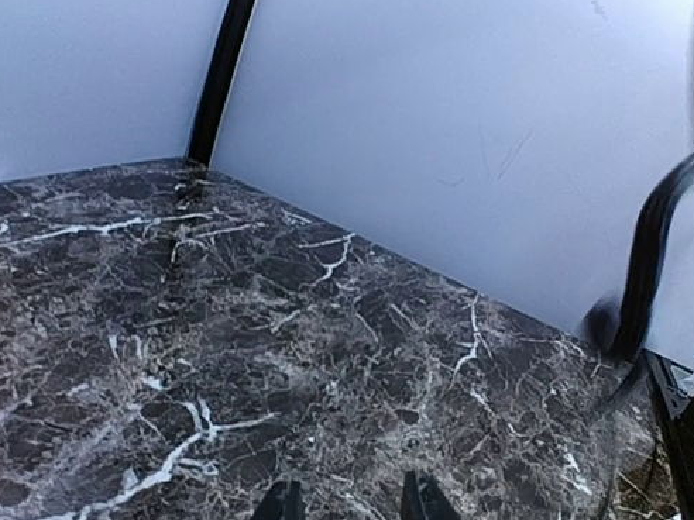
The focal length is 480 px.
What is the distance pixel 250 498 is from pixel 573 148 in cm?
54.2

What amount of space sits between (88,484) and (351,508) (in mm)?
134

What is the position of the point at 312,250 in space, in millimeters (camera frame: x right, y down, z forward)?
(-38, -11, 530)

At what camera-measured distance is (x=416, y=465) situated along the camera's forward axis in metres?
0.278

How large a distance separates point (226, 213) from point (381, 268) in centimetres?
18.8

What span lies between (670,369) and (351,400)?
1.579 ft

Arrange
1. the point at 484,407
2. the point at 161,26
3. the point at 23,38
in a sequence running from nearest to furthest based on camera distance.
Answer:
1. the point at 484,407
2. the point at 23,38
3. the point at 161,26

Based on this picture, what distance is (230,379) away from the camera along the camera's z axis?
0.298 meters

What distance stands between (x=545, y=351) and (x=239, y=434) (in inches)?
13.87

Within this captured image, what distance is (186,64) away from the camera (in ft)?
2.161

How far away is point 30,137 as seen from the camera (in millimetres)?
469

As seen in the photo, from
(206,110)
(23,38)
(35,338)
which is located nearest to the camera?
(35,338)

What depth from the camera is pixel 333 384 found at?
0.329m

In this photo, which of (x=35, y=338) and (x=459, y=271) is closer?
(x=35, y=338)

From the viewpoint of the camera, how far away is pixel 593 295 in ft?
1.944

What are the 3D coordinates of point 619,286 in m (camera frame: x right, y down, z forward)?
(0.364, 0.038, 0.576)

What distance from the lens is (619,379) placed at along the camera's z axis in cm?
46.8

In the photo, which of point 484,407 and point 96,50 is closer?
point 484,407

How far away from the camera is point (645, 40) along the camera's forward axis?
19.06 inches

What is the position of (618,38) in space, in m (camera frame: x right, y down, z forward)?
(0.342, -0.274, 0.498)

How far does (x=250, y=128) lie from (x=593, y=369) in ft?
1.953

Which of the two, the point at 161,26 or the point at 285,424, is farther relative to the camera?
the point at 161,26

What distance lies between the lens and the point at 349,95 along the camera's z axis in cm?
66.0
